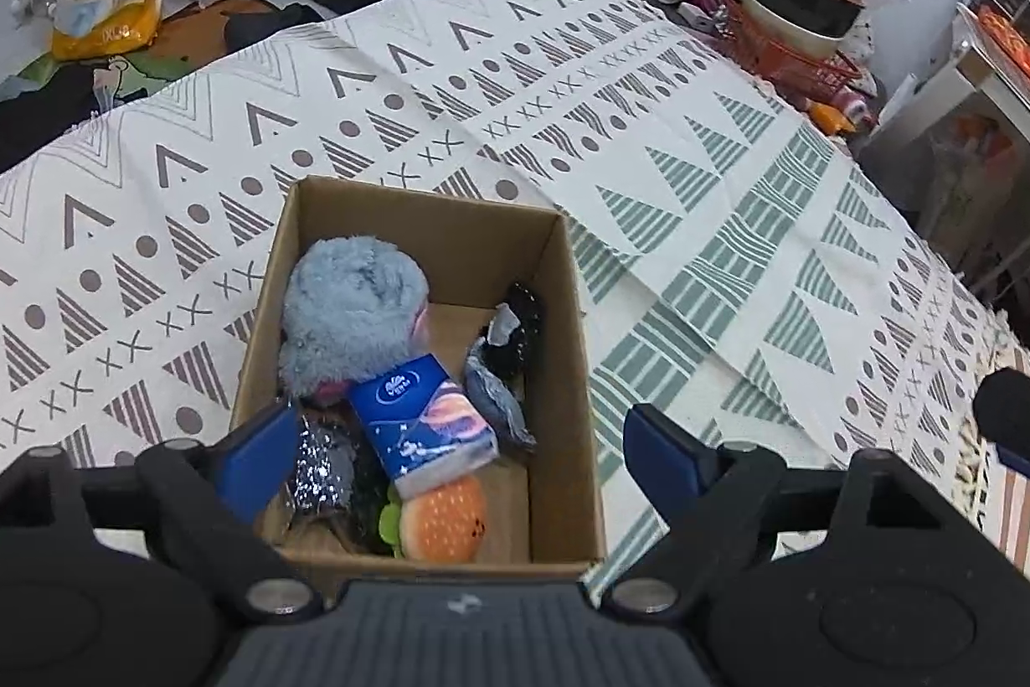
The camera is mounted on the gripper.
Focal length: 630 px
Tell me how wide the blue tissue pack is.
1.9 inches
Could you estimate how far the cardboard box at 545,520 is from the camera?
11.3 inches
Depth of the grey-blue plush toy at 354,301 from the viewer?
12.1 inches
If you stretched a string from the grey-blue plush toy at 354,301 straight to the blue tissue pack at 429,437, how long would it be?
3.1 inches
Give an estimate of the distance between the burger-shaped plush at 443,524 and the cardboard box at 545,520.
2.1 inches
